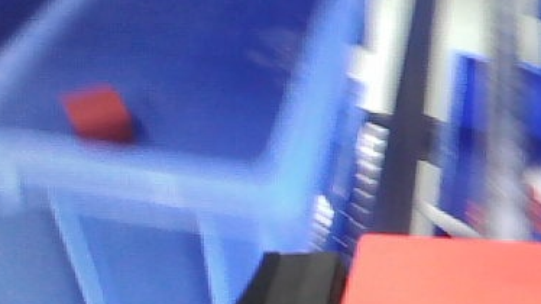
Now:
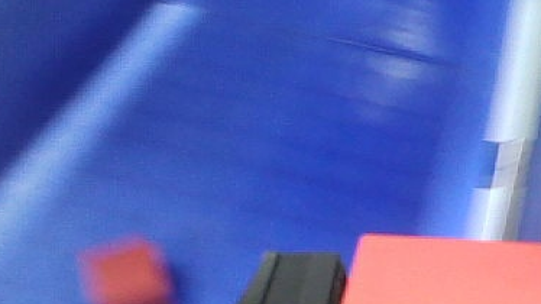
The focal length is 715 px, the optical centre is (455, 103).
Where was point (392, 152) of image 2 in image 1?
[299, 42]
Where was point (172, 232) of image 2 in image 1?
[125, 96]
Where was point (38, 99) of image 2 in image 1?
[1, 11]
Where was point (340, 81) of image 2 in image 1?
[252, 0]
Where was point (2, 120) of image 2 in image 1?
out of view
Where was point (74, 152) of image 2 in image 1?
[35, 50]
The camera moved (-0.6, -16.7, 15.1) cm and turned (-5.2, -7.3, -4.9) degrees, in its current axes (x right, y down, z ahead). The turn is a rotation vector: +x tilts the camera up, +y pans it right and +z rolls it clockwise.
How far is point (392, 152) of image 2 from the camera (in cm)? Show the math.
Same point in image 1: (299, 42)
Lens distortion: small
With the camera's turn undone = (299, 42) rotated by (5.2, 7.3, 4.9) degrees = (399, -31)
Shift in y = -31 - 152 = -183 px
Pixels from centre = -31 - 103 = -134 px
Depth = (focal length · move down - pixels from centre · move ahead) / shift = (715 · (-16.7) - (-134) · 15.1) / (-183) = (-11940.5 - (-2023.4)) / (-183) = -9917.1 / (-183) = 54.2 cm
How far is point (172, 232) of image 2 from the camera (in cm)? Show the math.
Same point in image 1: (125, 96)
Lens distortion: small
With the camera's turn undone = (125, 96) rotated by (5.2, 7.3, 4.9) degrees = (233, 9)
Shift in y = 9 - 232 = -223 px
Pixels from centre = 9 - 103 = -94 px
Depth = (focal length · move down - pixels from centre · move ahead) / shift = (715 · (-16.7) - (-94) · 15.1) / (-223) = (-11940.5 - (-1419.4)) / (-223) = -10521.1 / (-223) = 47.2 cm
